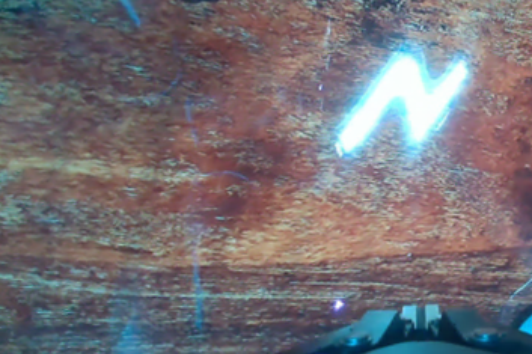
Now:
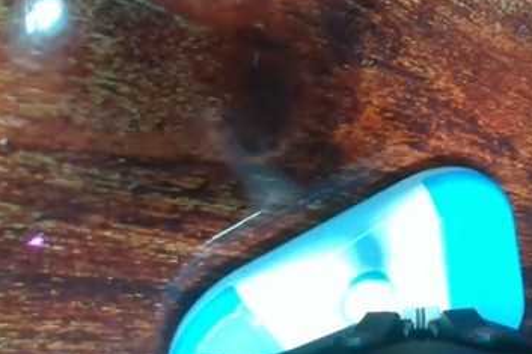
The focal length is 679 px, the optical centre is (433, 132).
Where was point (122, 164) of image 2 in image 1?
[465, 257]
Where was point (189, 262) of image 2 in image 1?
[505, 310]
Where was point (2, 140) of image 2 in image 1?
[408, 254]
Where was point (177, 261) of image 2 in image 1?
[499, 310]
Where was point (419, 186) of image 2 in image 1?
out of view
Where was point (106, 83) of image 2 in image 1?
[454, 215]
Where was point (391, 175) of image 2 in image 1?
out of view
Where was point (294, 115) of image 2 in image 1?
out of view
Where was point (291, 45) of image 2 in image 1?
out of view
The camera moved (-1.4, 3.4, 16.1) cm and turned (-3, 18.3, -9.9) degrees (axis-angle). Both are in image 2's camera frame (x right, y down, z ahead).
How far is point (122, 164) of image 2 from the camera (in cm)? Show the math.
Match in image 1: (465, 257)
Lens distortion: small
Corrected for the turn = (465, 257) rotated by (3, -18.3, 9.9) degrees = (225, 209)
Disparity in x = 225 − 122 = 103 px
Pixels from centre = 225 − 433 = -208 px
Depth = (focal length × move right − pixels from centre × move ahead) / disparity = (679 × (-1.4) − (-208) × 16.1) / 103 = (-950.6 − (-3348.8)) / 103 = 2398.2 / 103 = 23.3 cm
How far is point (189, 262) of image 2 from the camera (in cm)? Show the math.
Match in image 1: (505, 310)
Lens distortion: small
Corrected for the turn = (505, 310) rotated by (3, -18.3, 9.9) degrees = (258, 267)
Disparity in x = 258 − 189 = 69 px
Pixels from centre = 258 − 433 = -175 px
Depth = (focal length × move right − pixels from centre × move ahead) / disparity = (679 × (-1.4) − (-175) × 16.1) / 69 = (-950.6 − (-2817.5)) / 69 = 1866.9 / 69 = 27.1 cm
